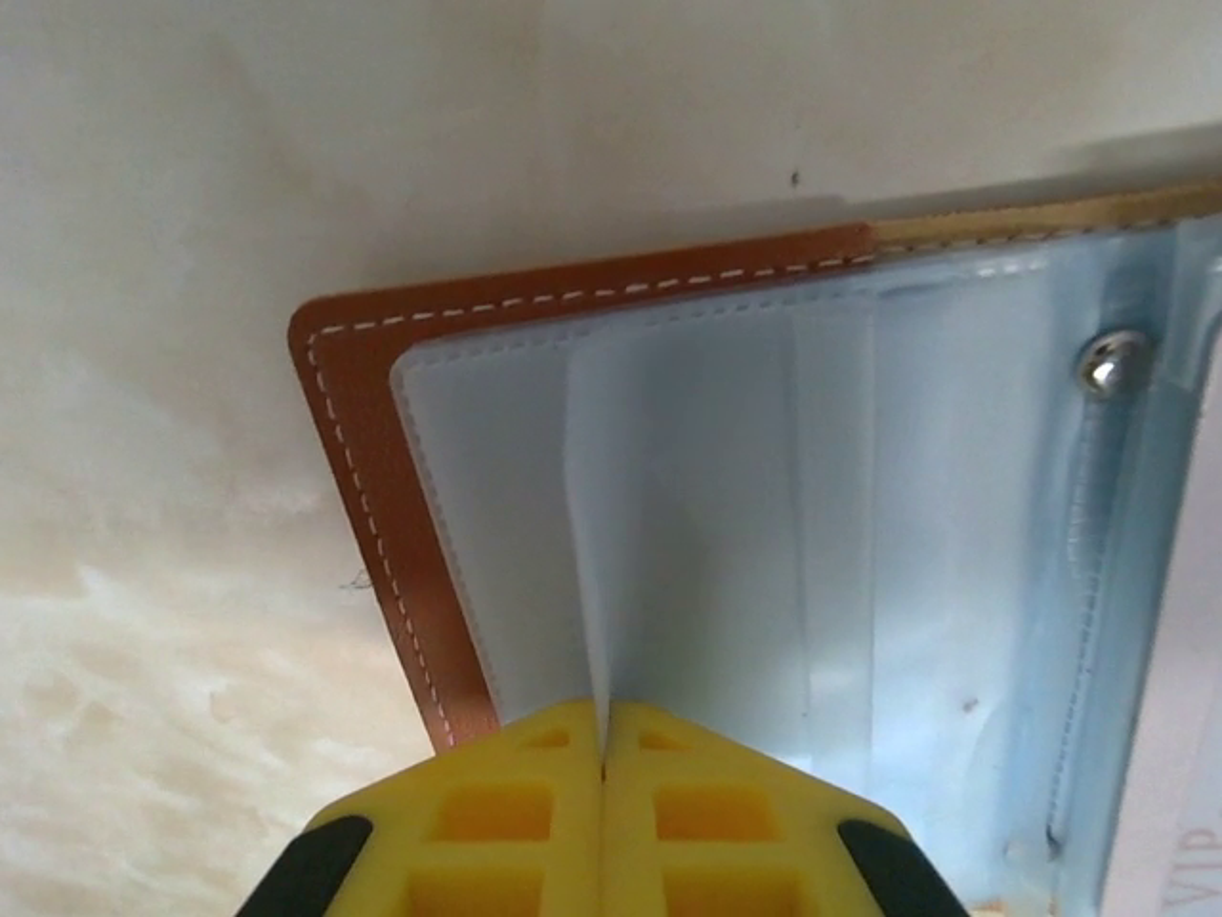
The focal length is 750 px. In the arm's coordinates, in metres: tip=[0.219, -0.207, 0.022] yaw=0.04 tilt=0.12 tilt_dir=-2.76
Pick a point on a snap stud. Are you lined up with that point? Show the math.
Snap stud: at (1112, 360)
Spot straight below the gripper: (610, 699)
Offset right in the picture ≈ 0.049 m
Offset up in the picture ≈ 0.049 m
Picture right, in the arm's axes = (cos(yaw), sin(yaw)) = (cos(0.04), sin(0.04)) = (0.999, 0.040)
Picture up, in the arm's axes = (-sin(yaw), cos(yaw)) = (-0.040, 0.999)
Move = offset right × picture right + offset up × picture up = 0.049 × (0.999, 0.040) + 0.049 × (-0.040, 0.999) = (0.047, 0.051) m
Target = tip + move = (0.219, -0.207) + (0.047, 0.051) = (0.266, -0.156) m
Distance to move = √(0.047² + 0.051²) = 0.069 m
Lined up (within 0.02 m)? 0.069 ≥ 0.02, so no
